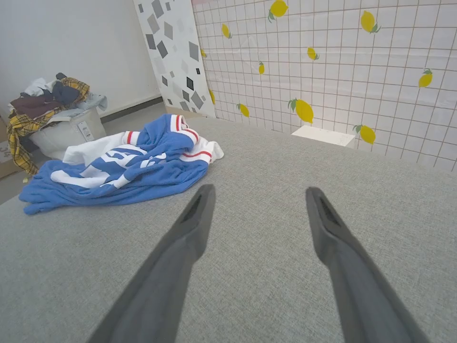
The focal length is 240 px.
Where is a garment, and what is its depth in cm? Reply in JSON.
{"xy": [131, 167], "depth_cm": 29.6}
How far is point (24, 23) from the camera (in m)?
1.323
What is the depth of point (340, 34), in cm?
73.3
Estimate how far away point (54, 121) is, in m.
1.187
